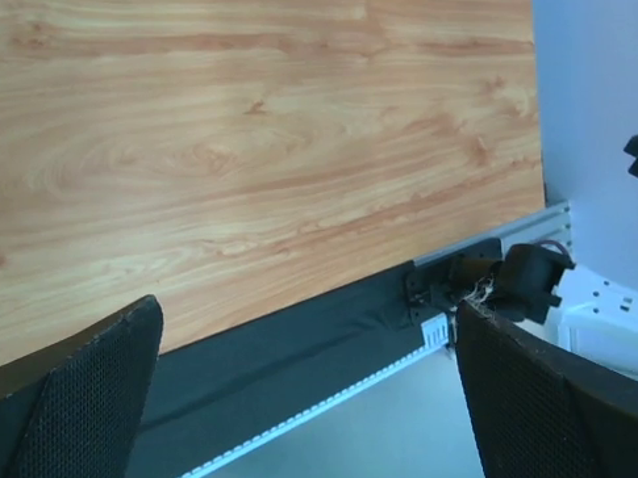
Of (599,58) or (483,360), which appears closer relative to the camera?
(483,360)

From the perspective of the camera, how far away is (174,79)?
445mm

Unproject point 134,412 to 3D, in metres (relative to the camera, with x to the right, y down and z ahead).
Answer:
(-0.045, 0.043, 0.125)

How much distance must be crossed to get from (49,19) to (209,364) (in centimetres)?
32.0

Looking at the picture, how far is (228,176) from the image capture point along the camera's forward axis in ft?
1.59

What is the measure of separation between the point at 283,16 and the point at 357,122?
0.455ft

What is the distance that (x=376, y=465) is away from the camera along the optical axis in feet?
2.06

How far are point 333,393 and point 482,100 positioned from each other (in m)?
0.44

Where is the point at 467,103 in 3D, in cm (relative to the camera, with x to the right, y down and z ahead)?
(20.0, -18.4, 69.3)

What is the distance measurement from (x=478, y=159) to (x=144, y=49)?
47.2cm

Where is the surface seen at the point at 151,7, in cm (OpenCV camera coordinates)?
(-14.1, -19.6, 42.8)

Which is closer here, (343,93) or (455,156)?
(343,93)

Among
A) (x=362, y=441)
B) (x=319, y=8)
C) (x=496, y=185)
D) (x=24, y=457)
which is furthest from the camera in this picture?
(x=496, y=185)

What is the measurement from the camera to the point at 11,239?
0.38 m

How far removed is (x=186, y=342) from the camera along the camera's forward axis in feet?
1.54

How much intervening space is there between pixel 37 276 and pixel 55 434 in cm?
35.0

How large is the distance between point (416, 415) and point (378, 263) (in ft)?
0.71

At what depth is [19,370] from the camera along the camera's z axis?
0.290 ft

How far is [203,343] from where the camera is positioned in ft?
1.57

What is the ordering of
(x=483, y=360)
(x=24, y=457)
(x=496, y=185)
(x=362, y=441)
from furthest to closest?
1. (x=496, y=185)
2. (x=362, y=441)
3. (x=483, y=360)
4. (x=24, y=457)

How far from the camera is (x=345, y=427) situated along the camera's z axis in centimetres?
59.3

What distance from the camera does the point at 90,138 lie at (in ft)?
1.33

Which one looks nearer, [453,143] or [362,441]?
[362,441]
